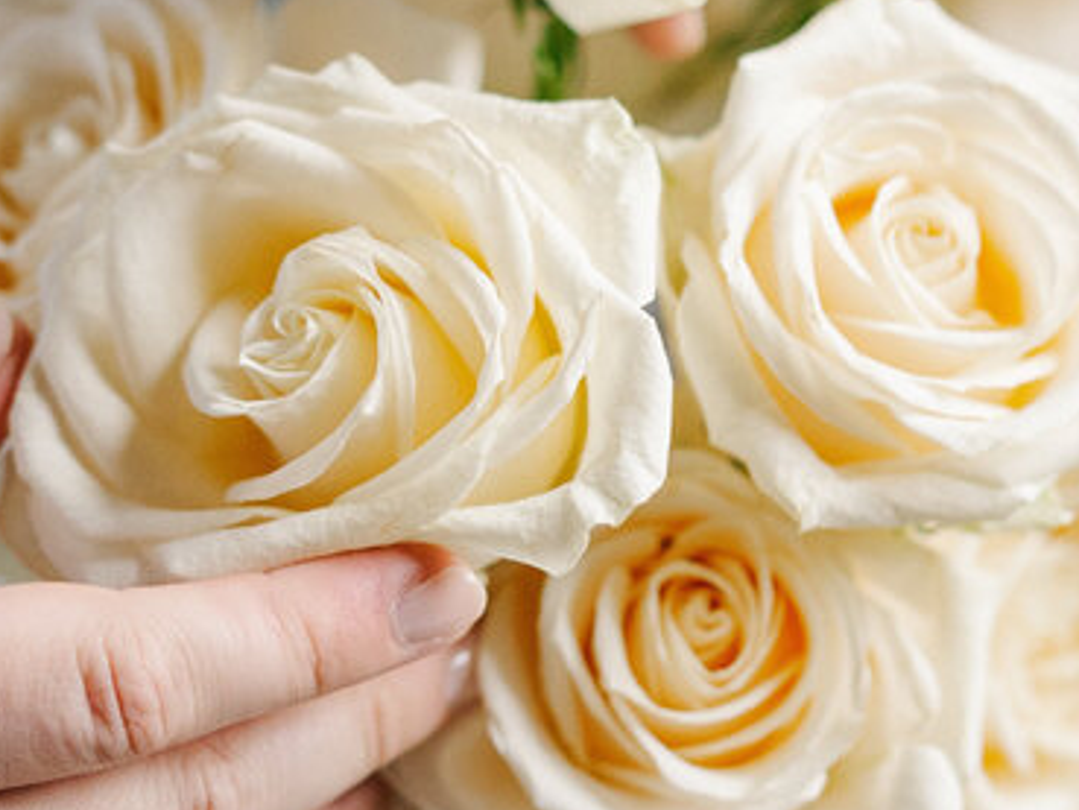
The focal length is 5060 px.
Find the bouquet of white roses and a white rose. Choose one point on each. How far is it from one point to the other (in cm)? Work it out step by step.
Bouquet of white roses: at (729, 244), depth ≈ 60.3 cm
White rose: at (346, 337), depth ≈ 58.4 cm
Gap across the image ≈ 4.6 cm
Depth gap = 60.3 - 58.4 = 1.9 cm
Total distance = sqrt(gap across the image^2 + depth gap^2) = sqrt(4.6^2 + 1.9^2) = 5.0 cm
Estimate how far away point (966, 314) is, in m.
0.609
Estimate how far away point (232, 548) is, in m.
0.584
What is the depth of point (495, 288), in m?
0.580
